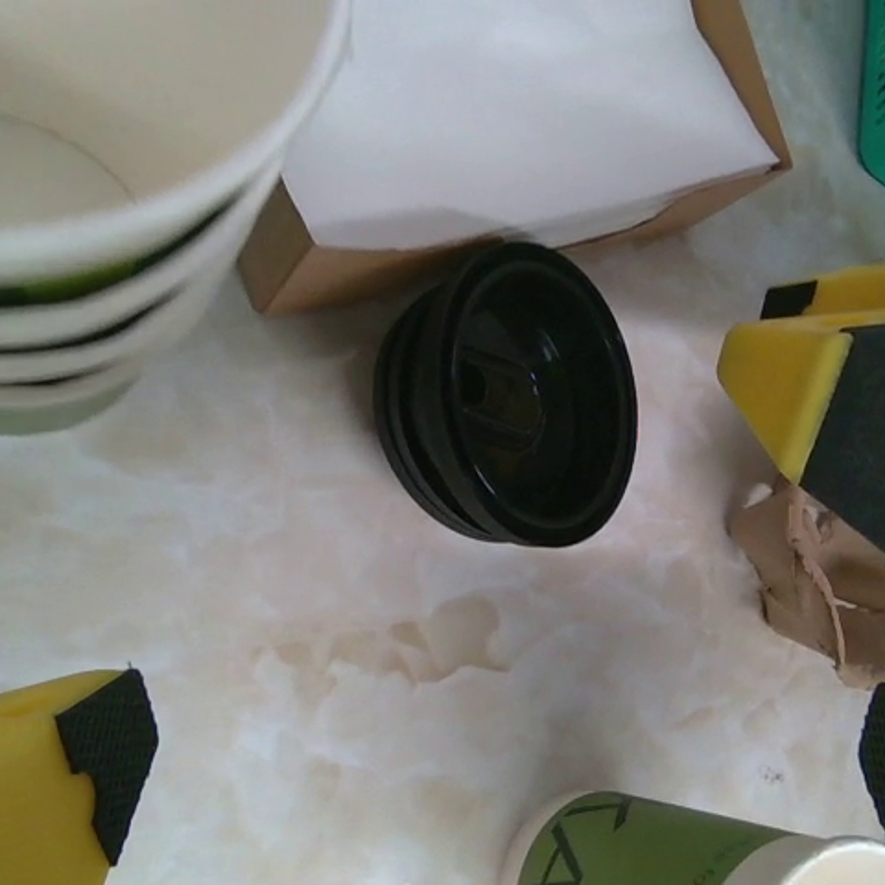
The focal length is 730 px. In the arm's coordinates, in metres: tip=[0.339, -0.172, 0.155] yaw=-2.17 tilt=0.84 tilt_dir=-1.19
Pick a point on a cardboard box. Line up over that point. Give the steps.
Cardboard box: pixel (290, 271)
Where the gripper would land: (248, 652)
Error right in the image: about -0.006 m (measured parallel to the ground, though from here the point appears right of the landing spot)
Error up in the image: about 0.104 m
Image right, in the arm's axes = (cos(yaw), sin(yaw)) = (cos(-2.17), sin(-2.17)) = (-0.564, -0.826)
Image up, in the arm's axes = (-sin(yaw), cos(yaw)) = (0.826, -0.564)
Move = error right * image right + error up * image up = -0.006 * (-0.564, -0.826) + 0.104 * (0.826, -0.564) = (0.089, -0.054) m
Target = tip + move = (0.339, -0.172) + (0.089, -0.054) = (0.428, -0.226) m
Length of the move = sqrt(0.089^2 + (-0.054)^2) = 0.104 m
Lined up before moving (within 0.02 m)? 0.104 >= 0.02, so no
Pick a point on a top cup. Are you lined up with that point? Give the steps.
Top cup: pixel (91, 128)
Where the gripper would land: (248, 652)
Error right in the image: about -0.057 m
Error up in the image: about 0.112 m
Image right, in the arm's axes = (cos(yaw), sin(yaw)) = (cos(-2.17), sin(-2.17)) = (-0.564, -0.826)
Image up, in the arm's axes = (-sin(yaw), cos(yaw)) = (0.826, -0.564)
Move = error right * image right + error up * image up = -0.057 * (-0.564, -0.826) + 0.112 * (0.826, -0.564) = (0.125, -0.016) m
Target = tip + move = (0.339, -0.172) + (0.125, -0.016) = (0.464, -0.188) m
Length of the move = sqrt(0.125^2 + (-0.016)^2) = 0.126 m
Lined up (within 0.02 m)? 0.126 >= 0.02, so no
